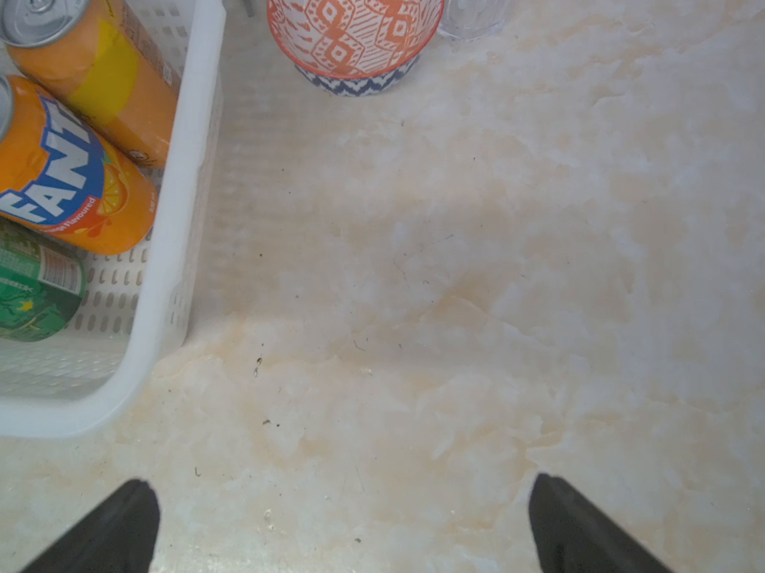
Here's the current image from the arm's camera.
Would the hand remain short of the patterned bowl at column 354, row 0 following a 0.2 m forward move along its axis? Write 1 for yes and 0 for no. 1
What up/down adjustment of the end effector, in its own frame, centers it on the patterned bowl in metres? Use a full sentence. The TCP, moving up or down in the tool frame to center on the patterned bowl, needs to go 0.116 m up.
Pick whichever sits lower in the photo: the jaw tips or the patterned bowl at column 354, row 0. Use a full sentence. The jaw tips are lower in the photo.
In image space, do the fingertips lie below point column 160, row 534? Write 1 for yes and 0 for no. 0.
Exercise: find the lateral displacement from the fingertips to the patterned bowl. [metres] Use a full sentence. The side-to-side move that centers the gripper on the patterned bowl is 0.004 m right.
